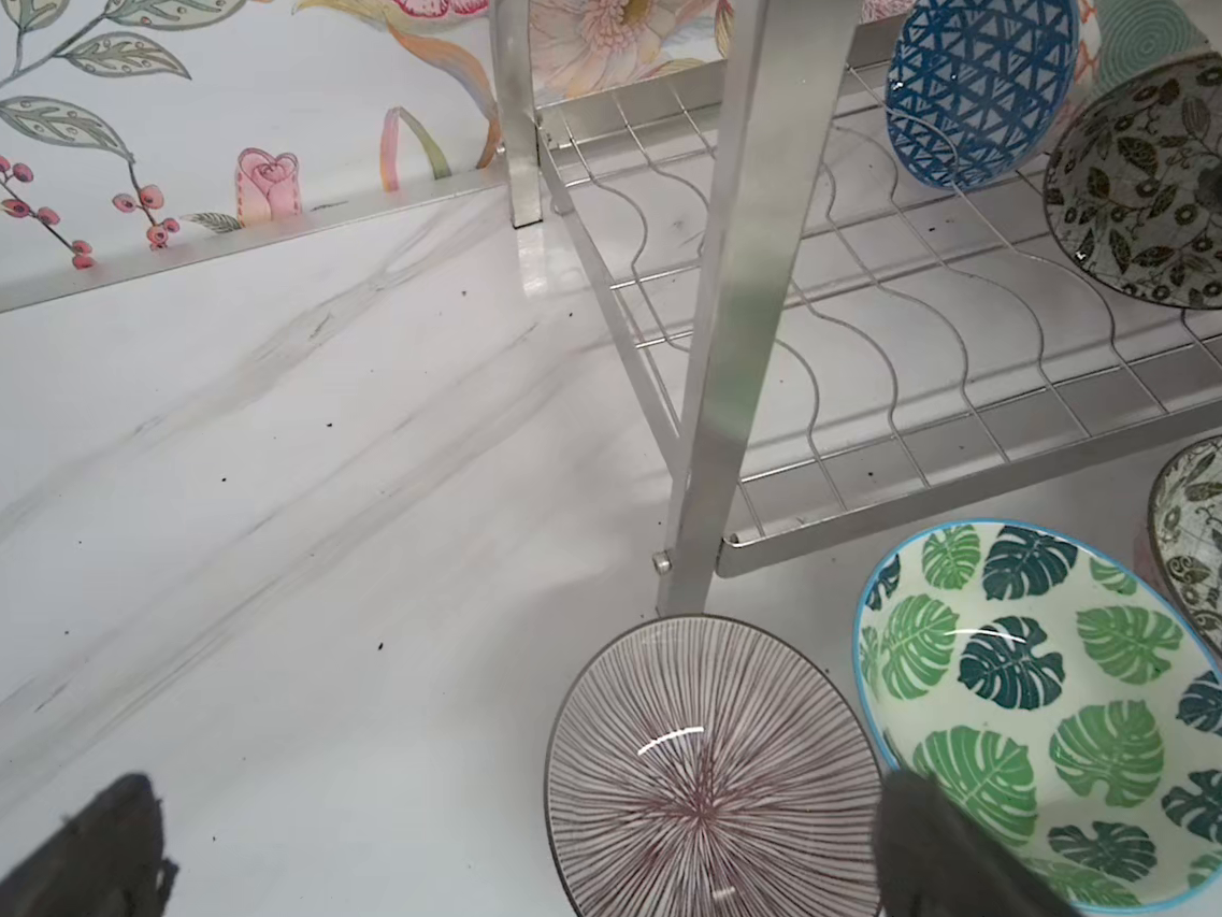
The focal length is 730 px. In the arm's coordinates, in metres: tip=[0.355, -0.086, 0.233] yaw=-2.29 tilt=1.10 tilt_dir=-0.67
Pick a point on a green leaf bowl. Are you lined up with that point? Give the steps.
Green leaf bowl: pixel (1041, 687)
Going straight down, the gripper lands at: (567, 912)
Error right in the image ~ 0.194 m
Error up in the image ~ 0.070 m
Image right, in the arm's axes = (cos(yaw), sin(yaw)) = (cos(-2.29), sin(-2.29)) = (-0.659, -0.752)
Image up, in the arm's axes = (-sin(yaw), cos(yaw)) = (0.752, -0.659)
Move = error right * image right + error up * image up = 0.194 * (-0.659, -0.752) + 0.070 * (0.752, -0.659) = (-0.075, -0.192) m
Goal = tip + move = (0.355, -0.086) + (-0.075, -0.192) = (0.280, -0.278) m
Length of the move = sqrt((-0.075)**2 + (-0.192)**2) = 0.206 m
Lined up (within 0.02 m)? 0.206 >= 0.02, so no
